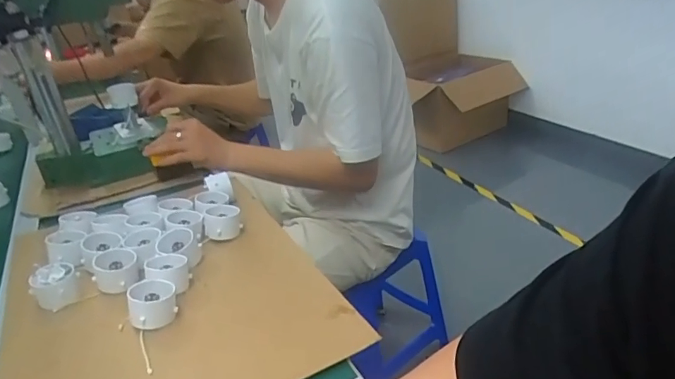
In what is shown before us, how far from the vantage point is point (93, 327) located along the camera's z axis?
583 millimetres

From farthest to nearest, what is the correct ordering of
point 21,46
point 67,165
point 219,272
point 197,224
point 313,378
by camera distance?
point 67,165
point 21,46
point 197,224
point 219,272
point 313,378

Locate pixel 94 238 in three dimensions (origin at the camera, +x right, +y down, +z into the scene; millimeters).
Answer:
(-331, 67, 685)

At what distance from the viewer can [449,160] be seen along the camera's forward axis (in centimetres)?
249.1

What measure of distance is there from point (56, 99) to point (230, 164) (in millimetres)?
333

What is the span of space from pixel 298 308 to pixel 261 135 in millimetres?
1704

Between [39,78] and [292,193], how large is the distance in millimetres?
521

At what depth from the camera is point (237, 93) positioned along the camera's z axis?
49.90 inches

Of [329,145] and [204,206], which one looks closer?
[204,206]

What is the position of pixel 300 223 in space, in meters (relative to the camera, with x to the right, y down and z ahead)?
(-0.078, 0.072, 1.044)

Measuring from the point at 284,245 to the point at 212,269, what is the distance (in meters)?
0.104

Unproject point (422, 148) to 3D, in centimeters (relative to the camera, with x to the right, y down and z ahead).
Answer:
(41.4, -19.8, 242.9)

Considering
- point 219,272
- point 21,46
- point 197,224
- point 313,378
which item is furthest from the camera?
point 21,46

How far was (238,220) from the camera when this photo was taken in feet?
2.350

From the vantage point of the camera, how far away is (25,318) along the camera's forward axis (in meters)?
0.588

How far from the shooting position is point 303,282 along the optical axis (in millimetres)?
608

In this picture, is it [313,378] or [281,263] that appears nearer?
[313,378]

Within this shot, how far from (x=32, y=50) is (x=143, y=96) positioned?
306mm

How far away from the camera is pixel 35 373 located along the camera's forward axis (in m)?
0.521

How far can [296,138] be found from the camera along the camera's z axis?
102.0 cm

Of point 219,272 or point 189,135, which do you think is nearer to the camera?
point 219,272

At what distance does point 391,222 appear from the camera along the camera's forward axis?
1.065m

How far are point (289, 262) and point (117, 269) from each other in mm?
214
